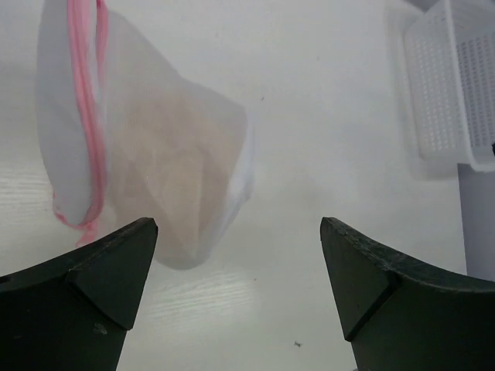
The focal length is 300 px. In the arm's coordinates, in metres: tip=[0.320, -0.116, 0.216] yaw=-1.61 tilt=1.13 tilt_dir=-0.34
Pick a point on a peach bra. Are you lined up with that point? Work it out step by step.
Peach bra: at (182, 170)
Spot straight below the gripper: (144, 230)
Gap right in the image ≈ 0.038 m
Gap up in the image ≈ 0.068 m
Image right, in the arm's axes = (cos(yaw), sin(yaw)) = (cos(-1.61), sin(-1.61)) = (-0.039, -0.999)
Image up, in the arm's axes = (-sin(yaw), cos(yaw)) = (0.999, -0.039)
Move = gap right × image right + gap up × image up = 0.038 × (-0.039, -0.999) + 0.068 × (0.999, -0.039) = (0.066, -0.041) m
New position = tip + move = (0.320, -0.116) + (0.066, -0.041) = (0.386, -0.157) m
Length of the move = √(0.066² + (-0.041)²) = 0.078 m
Lined up (within 0.02 m)? 0.078 ≥ 0.02, so no
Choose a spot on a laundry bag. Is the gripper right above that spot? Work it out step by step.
Laundry bag: at (148, 147)
Spot straight below the gripper: (144, 230)
Gap right in the image ≈ 0.000 m
Gap up in the image ≈ 0.089 m
Image right, in the arm's axes = (cos(yaw), sin(yaw)) = (cos(-1.61), sin(-1.61)) = (-0.039, -0.999)
Image up, in the arm's axes = (-sin(yaw), cos(yaw)) = (0.999, -0.039)
Move = gap right × image right + gap up × image up = 0.000 × (-0.039, -0.999) + 0.089 × (0.999, -0.039) = (0.089, -0.003) m
New position = tip + move = (0.320, -0.116) + (0.089, -0.003) = (0.409, -0.119) m
Length of the move = √(0.089² + (-0.003)²) = 0.089 m
Lined up (within 0.02 m)? 0.089 ≥ 0.02, so no
